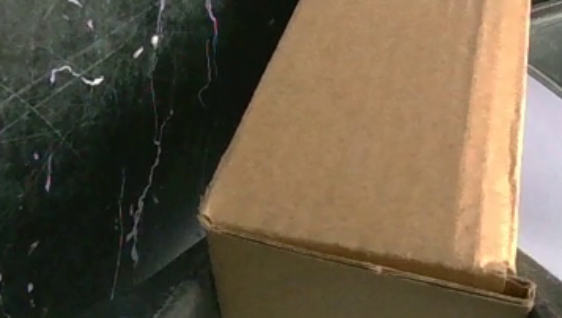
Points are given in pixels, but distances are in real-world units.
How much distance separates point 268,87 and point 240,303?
0.04 m

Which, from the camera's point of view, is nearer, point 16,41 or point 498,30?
point 16,41

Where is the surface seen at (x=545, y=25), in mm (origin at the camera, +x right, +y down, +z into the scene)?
(106, -53, 261)

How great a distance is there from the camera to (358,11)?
0.476ft

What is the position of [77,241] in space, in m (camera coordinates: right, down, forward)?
(-0.037, 0.015, 0.132)

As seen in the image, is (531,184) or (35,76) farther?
(531,184)

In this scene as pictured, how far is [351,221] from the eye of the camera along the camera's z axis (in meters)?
0.11

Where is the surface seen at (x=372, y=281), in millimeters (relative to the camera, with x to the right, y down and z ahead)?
(15, 19, 105)

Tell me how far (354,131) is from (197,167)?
0.06 m

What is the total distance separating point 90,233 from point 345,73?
5.8 cm

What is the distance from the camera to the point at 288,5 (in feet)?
0.63

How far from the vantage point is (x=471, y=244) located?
10.4 cm

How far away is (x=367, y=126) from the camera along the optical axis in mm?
122

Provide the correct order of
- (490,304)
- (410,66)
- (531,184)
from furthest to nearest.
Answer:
1. (531,184)
2. (410,66)
3. (490,304)

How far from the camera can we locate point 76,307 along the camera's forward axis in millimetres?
137

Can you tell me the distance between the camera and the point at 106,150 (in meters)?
0.13

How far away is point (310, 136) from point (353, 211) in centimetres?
1.8

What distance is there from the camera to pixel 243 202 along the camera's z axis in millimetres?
110

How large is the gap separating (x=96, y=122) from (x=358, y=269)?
56 millimetres

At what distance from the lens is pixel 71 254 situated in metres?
0.13

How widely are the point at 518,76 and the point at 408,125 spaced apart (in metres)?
0.03

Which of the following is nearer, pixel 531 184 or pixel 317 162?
pixel 317 162

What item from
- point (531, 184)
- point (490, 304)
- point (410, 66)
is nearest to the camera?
point (490, 304)
